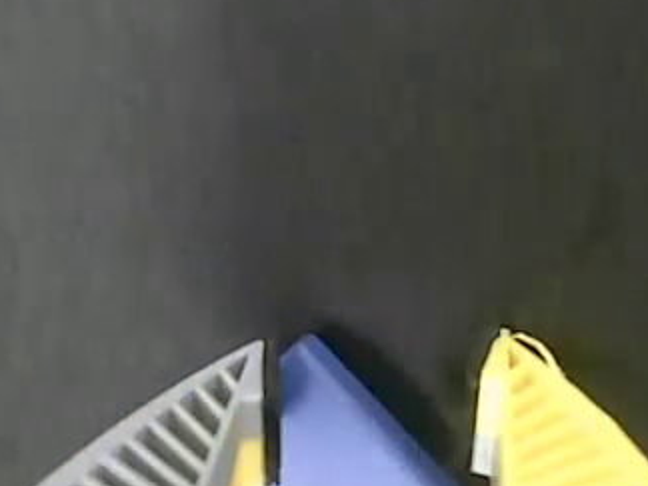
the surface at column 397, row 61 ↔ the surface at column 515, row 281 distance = 3.1 cm
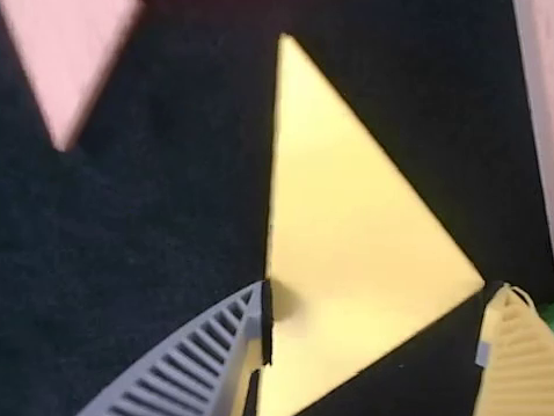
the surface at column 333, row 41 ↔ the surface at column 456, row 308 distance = 7.2 cm
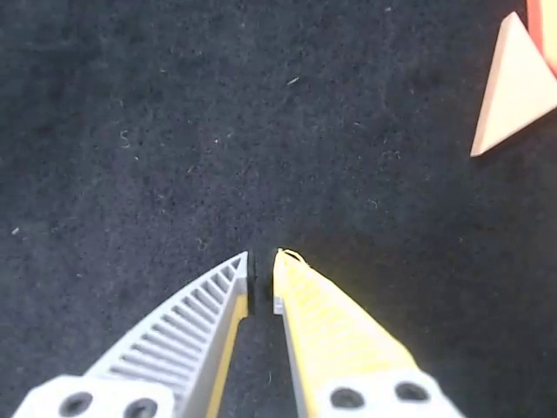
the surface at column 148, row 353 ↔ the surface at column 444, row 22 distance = 13.9 cm
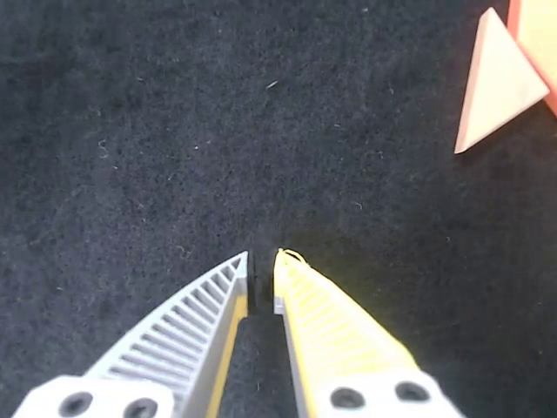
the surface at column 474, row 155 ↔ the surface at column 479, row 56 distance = 3.3 cm
